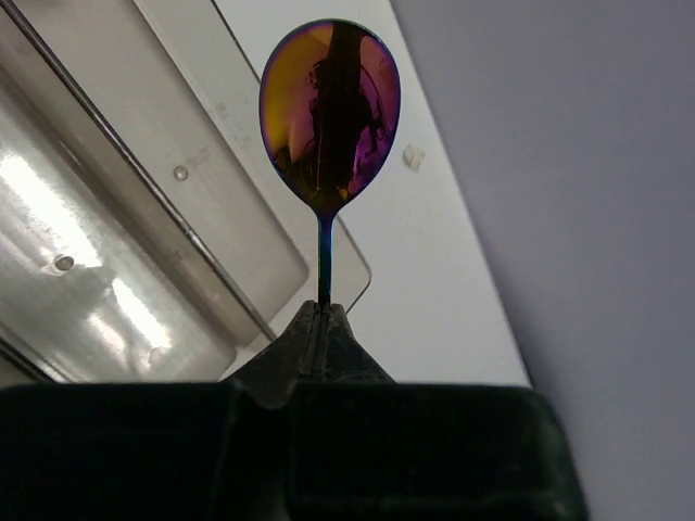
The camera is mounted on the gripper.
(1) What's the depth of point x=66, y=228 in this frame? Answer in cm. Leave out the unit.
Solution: 21.0
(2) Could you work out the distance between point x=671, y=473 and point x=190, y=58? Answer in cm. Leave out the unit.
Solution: 72.6
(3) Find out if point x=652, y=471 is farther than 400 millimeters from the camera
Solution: Yep
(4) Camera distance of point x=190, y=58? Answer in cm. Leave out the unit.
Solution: 24.3
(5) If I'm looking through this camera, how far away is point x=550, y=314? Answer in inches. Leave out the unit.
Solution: 19.8
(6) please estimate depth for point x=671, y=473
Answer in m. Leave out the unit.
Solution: 0.556
